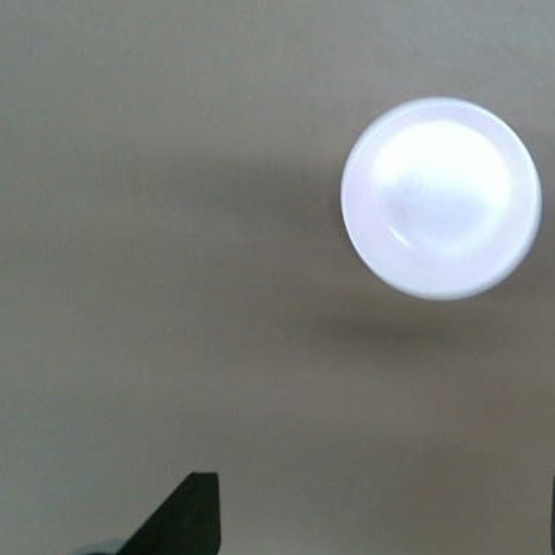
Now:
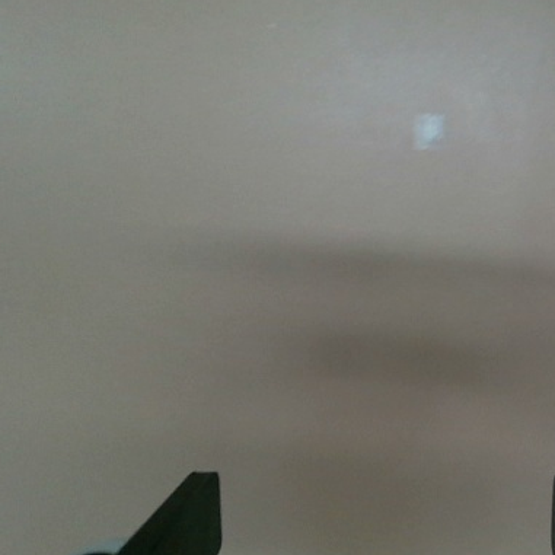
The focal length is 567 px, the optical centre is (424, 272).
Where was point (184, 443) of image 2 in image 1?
[300, 453]
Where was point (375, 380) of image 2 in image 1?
[554, 399]
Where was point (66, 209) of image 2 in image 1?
[175, 142]
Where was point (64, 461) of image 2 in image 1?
[149, 460]
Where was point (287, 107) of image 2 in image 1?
[496, 23]
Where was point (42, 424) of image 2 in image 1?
[125, 415]
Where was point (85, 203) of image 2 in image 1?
[201, 136]
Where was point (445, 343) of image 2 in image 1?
out of view
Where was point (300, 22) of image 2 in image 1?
out of view
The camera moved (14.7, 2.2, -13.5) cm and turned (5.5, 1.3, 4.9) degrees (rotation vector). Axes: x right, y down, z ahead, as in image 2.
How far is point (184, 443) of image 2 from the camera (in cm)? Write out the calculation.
In image 1: (300, 453)
Lens distortion: small
Without the rotation = (300, 453) rotated by (-5.5, -1.3, -4.9) degrees = (301, 527)
Disparity in x = 301 - 184 = 117 px
Pixels from centre = 301 - 424 = -123 px
Depth = (focal length * move right - pixels from centre * move ahead) / disparity = (567 * 14.7 - (-123) * (-13.5)) / 117 = (8334.9 - 1660.5) / 117 = 6674.4 / 117 = 57.0 cm
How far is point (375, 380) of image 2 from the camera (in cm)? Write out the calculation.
In image 1: (554, 399)
Lens distortion: small
Without the rotation = (554, 399) rotated by (-5.5, -1.3, -4.9) degrees = (557, 445)
Disparity in x = 557 - 375 = 182 px
Pixels from centre = 557 - 424 = 133 px
Depth = (focal length * move right - pixels from centre * move ahead) / disparity = (567 * 14.7 - 133 * (-13.5)) / 182 = (8334.9 - (-1795.5)) / 182 = 10130.4 / 182 = 55.7 cm
